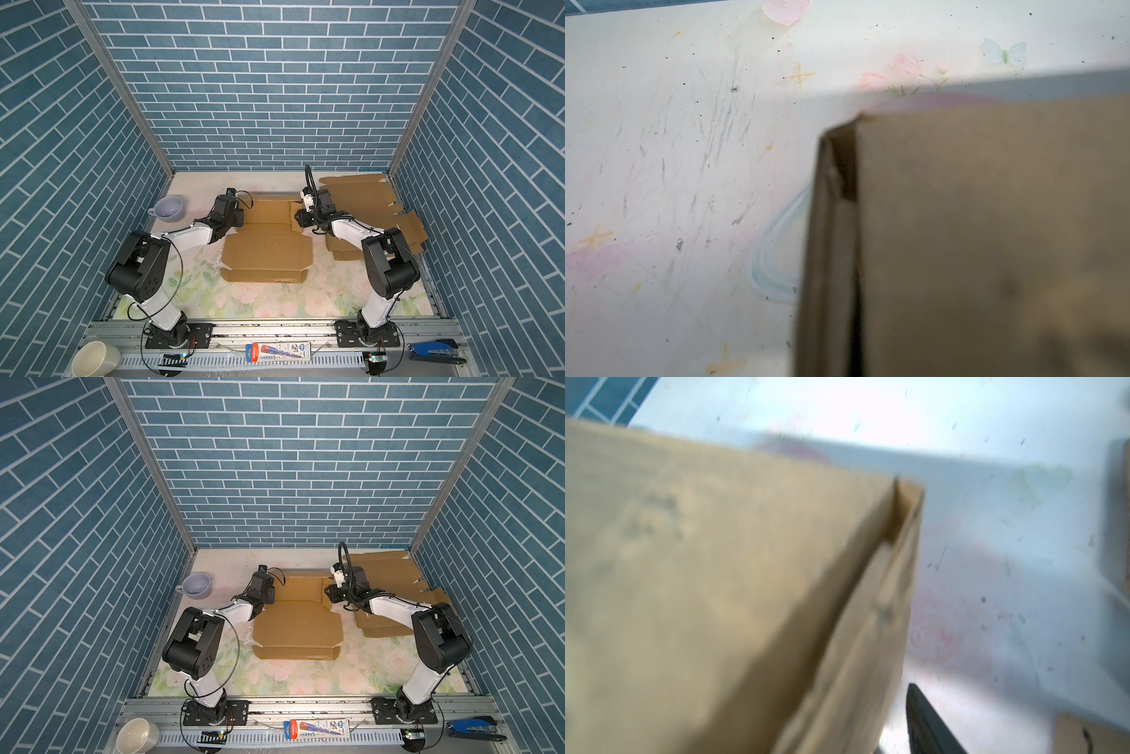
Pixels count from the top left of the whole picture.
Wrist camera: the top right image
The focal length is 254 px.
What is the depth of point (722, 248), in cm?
18.3
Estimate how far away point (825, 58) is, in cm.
25.0
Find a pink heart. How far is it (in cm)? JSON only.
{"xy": [786, 9], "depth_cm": 27.9}
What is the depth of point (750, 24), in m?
0.27
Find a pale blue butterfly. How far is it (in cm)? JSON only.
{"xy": [1004, 52], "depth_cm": 24.4}
